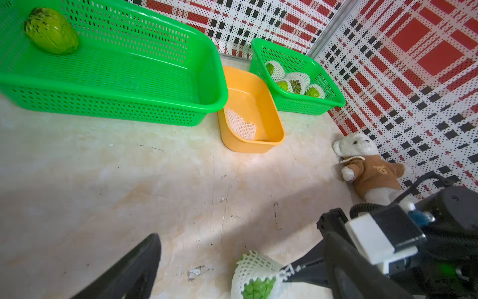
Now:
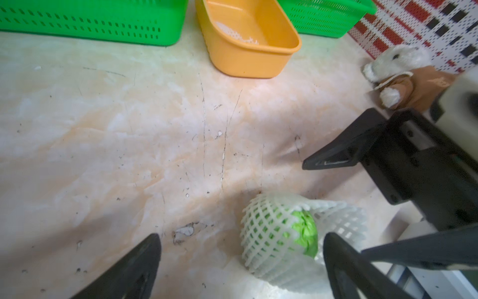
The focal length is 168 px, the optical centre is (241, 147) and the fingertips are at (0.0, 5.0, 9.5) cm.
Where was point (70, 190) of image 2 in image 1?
[129, 238]
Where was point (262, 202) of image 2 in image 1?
[248, 264]
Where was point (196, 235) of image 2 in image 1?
[202, 275]
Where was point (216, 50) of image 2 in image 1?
[226, 136]
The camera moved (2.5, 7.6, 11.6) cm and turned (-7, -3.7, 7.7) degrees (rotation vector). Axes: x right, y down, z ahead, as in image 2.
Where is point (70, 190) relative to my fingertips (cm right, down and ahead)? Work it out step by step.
Same point in image 1: (129, 238)
Lens distortion: small
With the camera's turn undone = (129, 238) rotated by (7, 3.7, -7.7) degrees = (160, 222)
Shift in x = 160 - 70 = 90 px
Pixels from centre = 160 - 241 = -81 px
Depth = (focal length × move right - pixels from centre × move ahead) / shift = (168 × 2.5 - (-81) × 11.6) / 90 = (420 - (-939.6)) / 90 = 1359.6 / 90 = 15.1 cm
Right of the camera ≈ -15.4 cm
Down from the camera ≈ 3.6 cm
From the fingertips = (right, down, depth) - fingertips = (-15.4, 3.6, 15.1) - (0.0, 5.0, 9.5) = (-15.4, -1.4, 5.6) cm
Between the fingers? no
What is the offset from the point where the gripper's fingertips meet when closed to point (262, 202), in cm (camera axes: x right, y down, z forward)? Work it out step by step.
Same point in image 1: (248, 264)
Lens distortion: small, but non-square pixels can throw off triangulation
Depth by eye ≈ 14.7 cm
Right of the camera ≈ 1.8 cm
Down from the camera ≈ 4.5 cm
From the fingertips = (right, down, depth) - fingertips = (1.8, 4.5, 14.7) - (0.0, 5.0, 9.5) = (1.8, -0.5, 5.2) cm
Between the fingers? no
